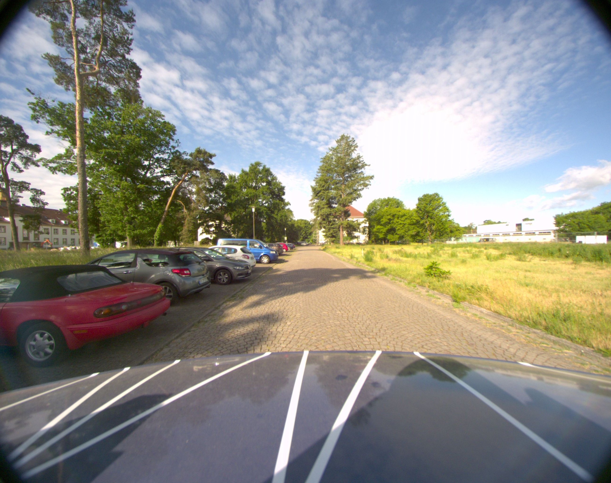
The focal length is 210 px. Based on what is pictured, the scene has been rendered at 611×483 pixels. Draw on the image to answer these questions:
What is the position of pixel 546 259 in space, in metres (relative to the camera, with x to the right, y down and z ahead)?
(15.86, 1.03, 14.19)

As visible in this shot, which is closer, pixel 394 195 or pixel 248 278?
pixel 248 278

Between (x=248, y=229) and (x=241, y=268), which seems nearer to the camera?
(x=241, y=268)

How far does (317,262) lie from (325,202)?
4185 centimetres

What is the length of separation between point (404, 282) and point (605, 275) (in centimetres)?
885

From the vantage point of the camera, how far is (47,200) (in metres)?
36.6

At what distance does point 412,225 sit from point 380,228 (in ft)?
34.8

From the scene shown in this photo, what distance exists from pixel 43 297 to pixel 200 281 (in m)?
3.17

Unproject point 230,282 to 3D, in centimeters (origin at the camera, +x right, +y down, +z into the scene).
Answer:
(-291, 147, 823)

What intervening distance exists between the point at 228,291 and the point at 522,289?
9.54 meters

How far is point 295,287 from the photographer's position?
7.98 m

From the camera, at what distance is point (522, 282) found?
25.8 feet

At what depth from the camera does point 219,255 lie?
970 centimetres

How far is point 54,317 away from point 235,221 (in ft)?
178

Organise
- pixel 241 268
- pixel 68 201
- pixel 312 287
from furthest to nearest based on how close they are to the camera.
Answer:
pixel 68 201 → pixel 241 268 → pixel 312 287

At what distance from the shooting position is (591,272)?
9981 millimetres

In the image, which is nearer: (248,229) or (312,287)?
(312,287)

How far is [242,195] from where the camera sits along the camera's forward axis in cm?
6257

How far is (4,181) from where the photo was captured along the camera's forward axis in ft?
111

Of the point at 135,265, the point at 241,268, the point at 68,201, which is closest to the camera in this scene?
the point at 135,265

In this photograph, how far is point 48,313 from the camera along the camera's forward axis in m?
2.87

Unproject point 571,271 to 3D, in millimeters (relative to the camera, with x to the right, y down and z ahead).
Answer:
(12545, 1324, 10165)

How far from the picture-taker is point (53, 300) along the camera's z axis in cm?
306
